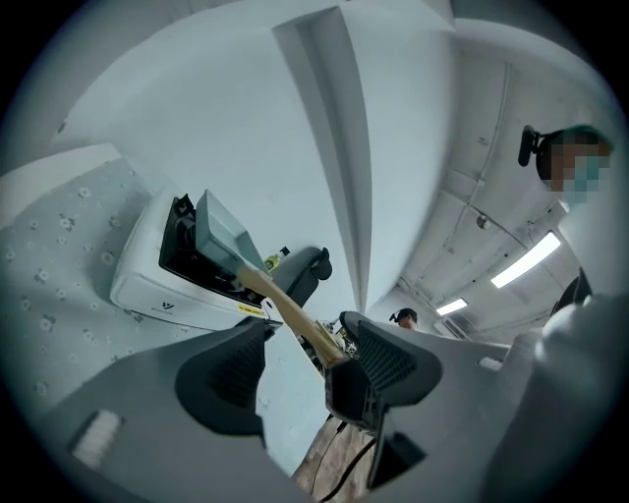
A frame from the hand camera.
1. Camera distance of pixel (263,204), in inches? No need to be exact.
23 in
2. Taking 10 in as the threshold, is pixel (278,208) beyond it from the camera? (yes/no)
yes
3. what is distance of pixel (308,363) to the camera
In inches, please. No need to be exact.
18 in
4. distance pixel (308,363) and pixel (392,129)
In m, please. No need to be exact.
1.03 m
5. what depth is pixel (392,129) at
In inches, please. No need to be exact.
20 in
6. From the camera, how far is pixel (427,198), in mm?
1448 mm
